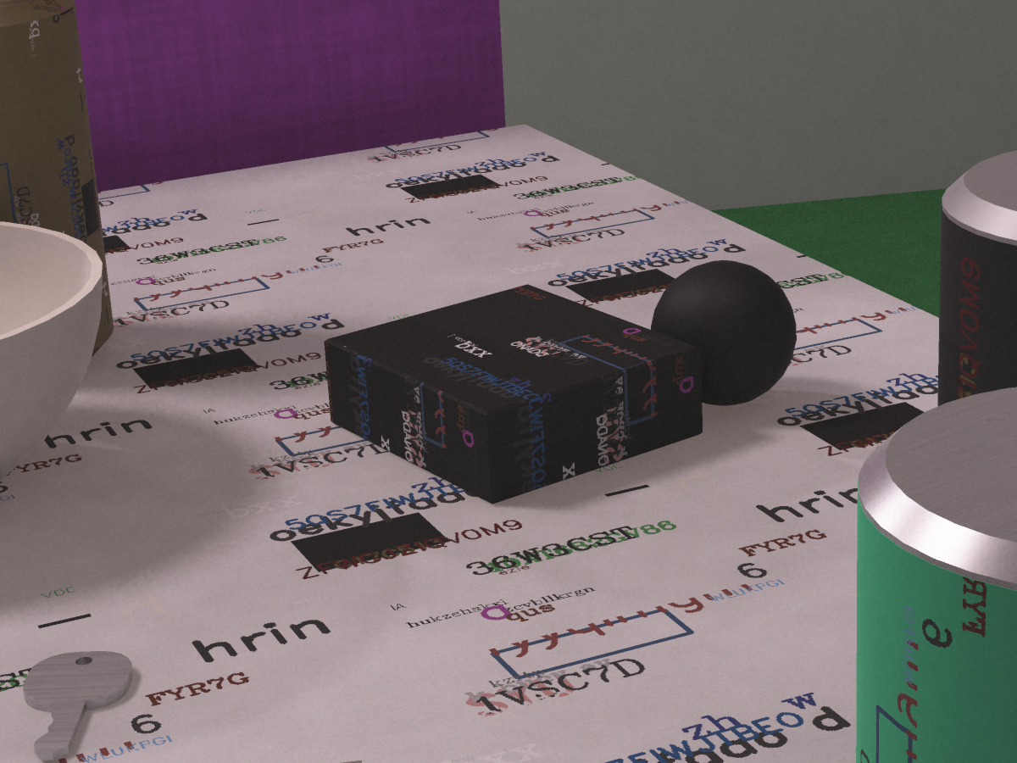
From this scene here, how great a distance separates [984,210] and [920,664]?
12.4cm

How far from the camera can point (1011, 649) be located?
0.299m

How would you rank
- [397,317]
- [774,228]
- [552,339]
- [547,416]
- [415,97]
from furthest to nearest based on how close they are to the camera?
[774,228] → [415,97] → [397,317] → [552,339] → [547,416]

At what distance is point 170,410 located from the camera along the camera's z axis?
0.675m

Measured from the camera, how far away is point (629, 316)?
736mm

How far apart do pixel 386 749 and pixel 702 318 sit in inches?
7.95

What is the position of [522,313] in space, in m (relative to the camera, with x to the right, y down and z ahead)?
(0.004, -0.020, 0.661)

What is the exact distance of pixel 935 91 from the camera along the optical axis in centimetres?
412.0

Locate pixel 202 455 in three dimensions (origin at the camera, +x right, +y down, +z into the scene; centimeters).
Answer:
(-8.9, 2.1, 63.9)

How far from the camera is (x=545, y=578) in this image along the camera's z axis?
1.804ft

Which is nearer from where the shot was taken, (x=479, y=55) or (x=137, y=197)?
(x=137, y=197)

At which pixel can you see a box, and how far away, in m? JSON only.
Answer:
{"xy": [514, 390], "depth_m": 0.599}

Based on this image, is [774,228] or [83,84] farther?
[774,228]

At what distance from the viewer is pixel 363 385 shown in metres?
0.635

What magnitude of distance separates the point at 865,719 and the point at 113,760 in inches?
7.96

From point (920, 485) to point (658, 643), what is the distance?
0.203 metres

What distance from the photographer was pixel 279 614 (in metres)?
0.539

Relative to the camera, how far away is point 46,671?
20.10 inches
